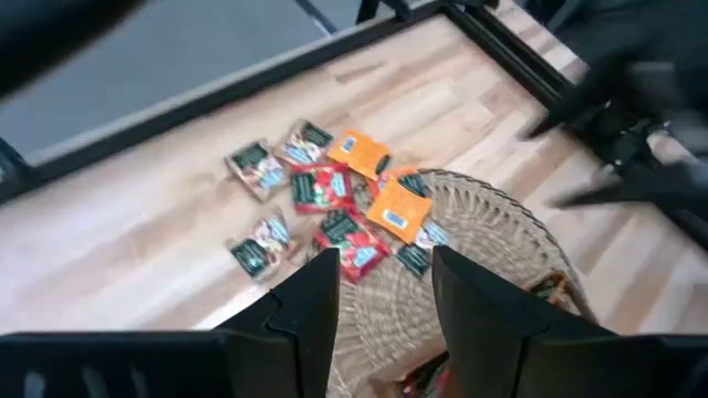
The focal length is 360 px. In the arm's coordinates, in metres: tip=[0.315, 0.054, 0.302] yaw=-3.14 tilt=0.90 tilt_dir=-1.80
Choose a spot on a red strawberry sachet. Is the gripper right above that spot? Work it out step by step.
Red strawberry sachet: at (345, 233)
Going straight down, the gripper lands at: (284, 363)
Gap right in the picture ≈ 0.058 m
Gap up in the picture ≈ 0.146 m
Picture right, in the arm's axes = (cos(yaw), sin(yaw)) = (cos(-3.14), sin(-3.14)) = (-1.000, -0.002)
Picture up, in the arm's axes = (-sin(yaw), cos(yaw)) = (0.002, -1.000)
Move = gap right * picture right + gap up * picture up = 0.058 * (-1.000, -0.002) + 0.146 * (0.002, -1.000) = (-0.058, -0.146) m
Target = tip + move = (0.315, 0.054) + (-0.058, -0.146) = (0.257, -0.092) m
Length of the move = sqrt((-0.058)^2 + (-0.146)^2) = 0.157 m
Lined up (within 0.02 m)? 0.157 >= 0.02, so no
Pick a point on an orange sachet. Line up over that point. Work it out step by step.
Orange sachet: at (399, 209)
Going straight down, the gripper lands at: (284, 363)
Gap right in the picture ≈ 0.126 m
Gap up in the picture ≈ 0.183 m
Picture right, in the arm's axes = (cos(yaw), sin(yaw)) = (cos(-3.14), sin(-3.14)) = (-1.000, -0.002)
Picture up, in the arm's axes = (-sin(yaw), cos(yaw)) = (0.002, -1.000)
Move = gap right * picture right + gap up * picture up = 0.126 * (-1.000, -0.002) + 0.183 * (0.002, -1.000) = (-0.126, -0.183) m
Target = tip + move = (0.315, 0.054) + (-0.126, -0.183) = (0.189, -0.129) m
Length of the move = sqrt((-0.126)^2 + (-0.183)^2) = 0.222 m
Lined up already (within 0.02 m)? 0.222 >= 0.02, so no
